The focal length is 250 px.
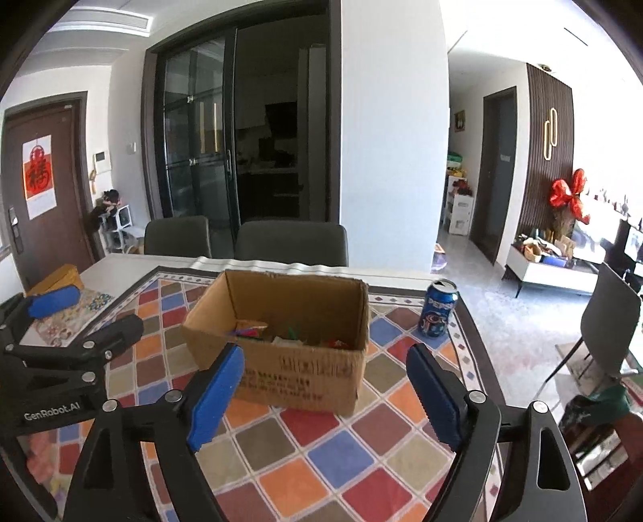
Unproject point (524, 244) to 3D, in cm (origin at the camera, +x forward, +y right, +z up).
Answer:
(167.3, 177.9, 28.9)

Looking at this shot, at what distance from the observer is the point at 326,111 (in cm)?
120.9

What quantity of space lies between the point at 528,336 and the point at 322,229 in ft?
5.76

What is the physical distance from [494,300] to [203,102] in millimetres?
2783

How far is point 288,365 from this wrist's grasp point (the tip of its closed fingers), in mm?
155

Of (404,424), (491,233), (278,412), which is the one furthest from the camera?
(491,233)

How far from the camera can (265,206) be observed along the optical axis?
3.06 meters

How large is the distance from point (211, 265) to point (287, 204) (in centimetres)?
245.1

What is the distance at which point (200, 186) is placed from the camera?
5.234ft

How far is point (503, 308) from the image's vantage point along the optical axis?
1.67 meters

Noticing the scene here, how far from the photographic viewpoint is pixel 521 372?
1102mm

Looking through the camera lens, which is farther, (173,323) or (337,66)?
(337,66)

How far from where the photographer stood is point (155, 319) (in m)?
0.50

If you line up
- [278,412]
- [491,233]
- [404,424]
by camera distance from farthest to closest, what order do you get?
[491,233] > [278,412] > [404,424]

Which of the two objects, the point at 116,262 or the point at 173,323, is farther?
the point at 116,262

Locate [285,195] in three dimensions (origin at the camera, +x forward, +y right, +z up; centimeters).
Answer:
(297.6, -50.2, 101.8)

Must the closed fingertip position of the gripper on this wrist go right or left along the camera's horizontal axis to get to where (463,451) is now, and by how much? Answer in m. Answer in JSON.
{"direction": "right", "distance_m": 0.041}

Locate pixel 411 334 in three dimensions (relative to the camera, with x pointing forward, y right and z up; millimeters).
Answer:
(472, 176, -118)

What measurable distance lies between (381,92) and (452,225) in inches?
103.92

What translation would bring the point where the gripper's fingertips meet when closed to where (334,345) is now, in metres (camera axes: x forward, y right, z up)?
(0.300, 0.015, -0.087)

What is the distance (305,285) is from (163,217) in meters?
1.96

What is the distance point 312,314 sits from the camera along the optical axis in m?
0.40

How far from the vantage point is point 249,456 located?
10.06 inches

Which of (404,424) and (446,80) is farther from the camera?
(446,80)

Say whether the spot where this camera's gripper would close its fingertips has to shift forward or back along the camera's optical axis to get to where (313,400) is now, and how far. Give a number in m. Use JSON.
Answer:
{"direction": "forward", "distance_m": 0.172}

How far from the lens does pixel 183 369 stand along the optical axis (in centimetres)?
37.8

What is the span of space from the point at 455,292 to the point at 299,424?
1.141 feet
